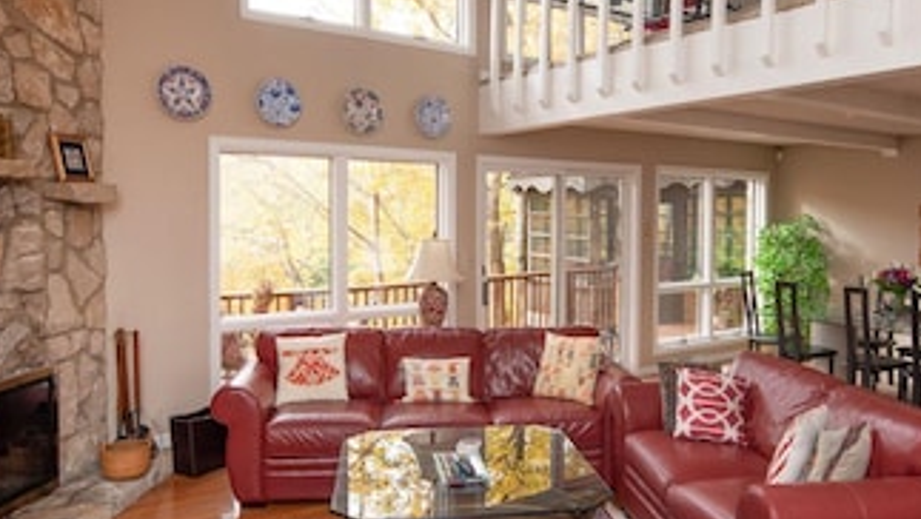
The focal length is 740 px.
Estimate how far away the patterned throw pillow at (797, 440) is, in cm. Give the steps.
Edge pixels: (812, 407), (784, 485)
True size ~ 31.4 cm
Size in the image = sqrt((812 - 784)**2 + (485 - 407)**2) = 83 px
Distance from the camera = focal length * true size / size in the image = 740 * 31.4 / 83 = 280.0 cm
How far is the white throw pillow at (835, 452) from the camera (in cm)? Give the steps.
Edge pixels: (814, 452), (872, 452)
True size ~ 21.4 cm
Size in the image = 872 - 814 = 58 px
Distance from the camera = focal length * true size / size in the image = 740 * 21.4 / 58 = 273.0 cm
